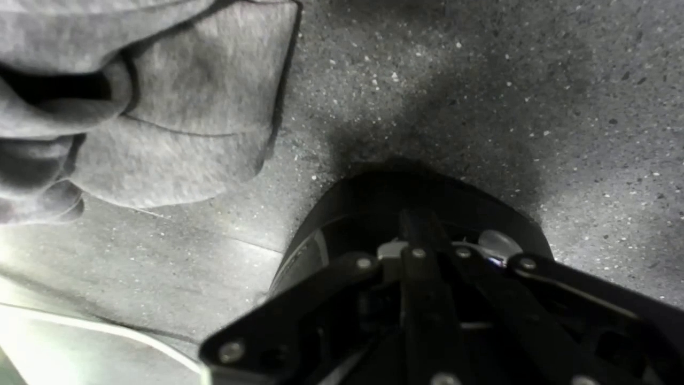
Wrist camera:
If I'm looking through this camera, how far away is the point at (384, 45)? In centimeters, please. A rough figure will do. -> 19 cm
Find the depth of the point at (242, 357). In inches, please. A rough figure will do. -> 3 in
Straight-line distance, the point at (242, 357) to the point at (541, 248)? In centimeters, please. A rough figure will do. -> 20 cm
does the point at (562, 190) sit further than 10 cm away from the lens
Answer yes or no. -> Yes
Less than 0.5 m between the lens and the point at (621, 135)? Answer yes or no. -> Yes
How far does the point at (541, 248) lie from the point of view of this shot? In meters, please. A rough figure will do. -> 0.23 m
